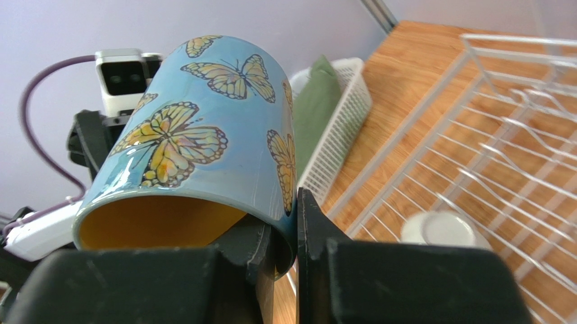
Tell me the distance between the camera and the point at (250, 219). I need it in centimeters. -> roughly 9.8 cm
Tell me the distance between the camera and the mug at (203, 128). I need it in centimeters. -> roughly 10.6 cm
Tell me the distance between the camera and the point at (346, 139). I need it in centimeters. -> roughly 61.3 cm
